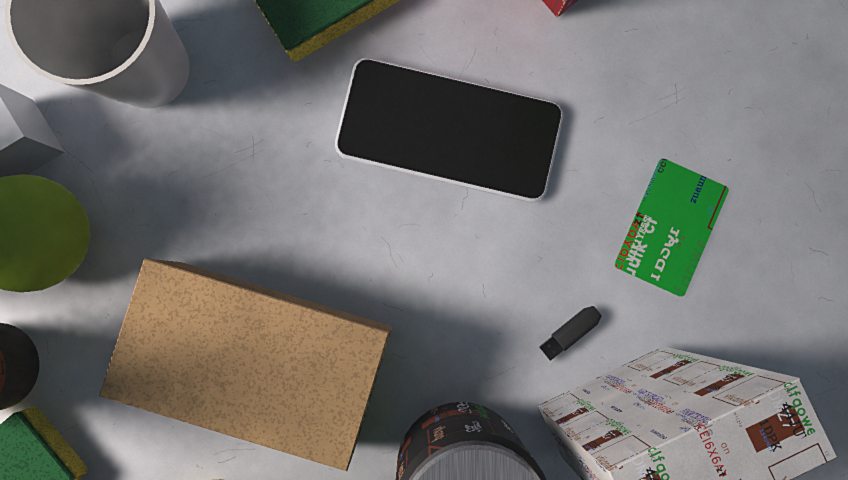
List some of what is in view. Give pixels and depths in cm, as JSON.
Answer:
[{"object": "cup", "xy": [102, 47], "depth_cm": 49.3}]

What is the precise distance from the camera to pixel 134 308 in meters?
0.426

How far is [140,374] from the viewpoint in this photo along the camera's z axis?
0.424m

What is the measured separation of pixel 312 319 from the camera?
42.8 centimetres

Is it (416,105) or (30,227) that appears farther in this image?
(416,105)

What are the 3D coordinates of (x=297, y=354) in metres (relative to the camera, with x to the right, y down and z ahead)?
(-0.076, 0.068, 0.426)

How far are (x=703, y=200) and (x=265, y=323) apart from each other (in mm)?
314

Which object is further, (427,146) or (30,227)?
(427,146)

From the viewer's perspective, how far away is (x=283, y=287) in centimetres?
49.8

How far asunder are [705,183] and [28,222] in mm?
448

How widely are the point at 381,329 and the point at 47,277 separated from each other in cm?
21.4

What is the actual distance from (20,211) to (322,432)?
227 mm

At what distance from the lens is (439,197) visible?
1.655 ft

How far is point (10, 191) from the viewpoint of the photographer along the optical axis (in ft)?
1.430

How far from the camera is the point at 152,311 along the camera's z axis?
0.426 meters

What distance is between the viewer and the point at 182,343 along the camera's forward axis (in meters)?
0.425

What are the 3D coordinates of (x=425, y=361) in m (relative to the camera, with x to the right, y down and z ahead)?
(0.001, 0.085, 0.497)

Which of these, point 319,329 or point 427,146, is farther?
point 427,146
